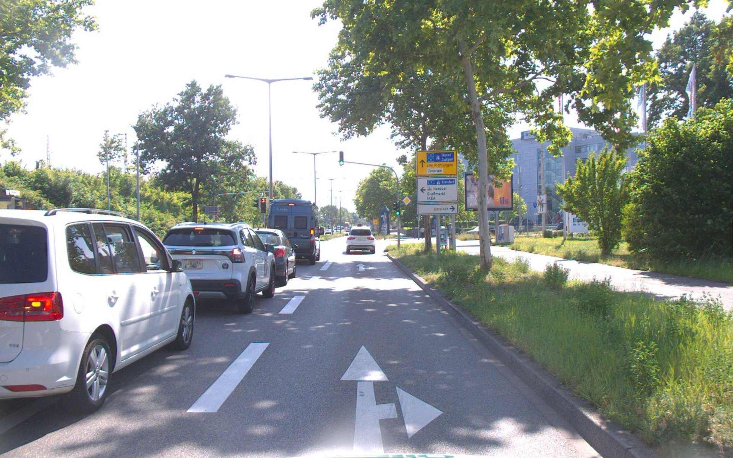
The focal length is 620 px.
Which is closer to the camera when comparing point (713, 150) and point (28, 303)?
point (28, 303)

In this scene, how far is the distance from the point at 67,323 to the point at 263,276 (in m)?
7.82

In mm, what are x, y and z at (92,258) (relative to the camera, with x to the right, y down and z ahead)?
(-2419, 271, 5321)

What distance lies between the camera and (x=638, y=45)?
6.36 meters

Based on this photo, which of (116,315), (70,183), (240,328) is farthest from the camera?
(70,183)

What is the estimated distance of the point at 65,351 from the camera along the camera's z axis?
4629 mm

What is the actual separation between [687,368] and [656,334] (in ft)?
4.26

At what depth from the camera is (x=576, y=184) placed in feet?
95.3

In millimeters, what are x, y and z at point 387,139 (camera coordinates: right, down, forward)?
(773, -4170, 31496)

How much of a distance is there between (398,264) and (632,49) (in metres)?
20.3

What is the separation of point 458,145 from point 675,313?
82.0 feet

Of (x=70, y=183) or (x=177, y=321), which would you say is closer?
(x=177, y=321)

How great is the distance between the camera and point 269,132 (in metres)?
37.6

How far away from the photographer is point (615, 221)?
28.8m

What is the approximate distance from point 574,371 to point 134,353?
415 centimetres

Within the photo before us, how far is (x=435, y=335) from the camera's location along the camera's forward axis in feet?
30.0

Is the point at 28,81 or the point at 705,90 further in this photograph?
the point at 705,90

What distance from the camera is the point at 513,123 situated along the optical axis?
1241 inches

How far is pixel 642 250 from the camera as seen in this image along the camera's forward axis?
21346 millimetres

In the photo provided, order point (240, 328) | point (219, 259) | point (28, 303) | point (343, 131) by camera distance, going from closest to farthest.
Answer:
point (28, 303) < point (240, 328) < point (219, 259) < point (343, 131)

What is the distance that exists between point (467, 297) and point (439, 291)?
220cm

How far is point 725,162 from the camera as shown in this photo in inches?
758

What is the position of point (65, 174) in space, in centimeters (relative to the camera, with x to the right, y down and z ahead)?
(-2830, -444, 5675)
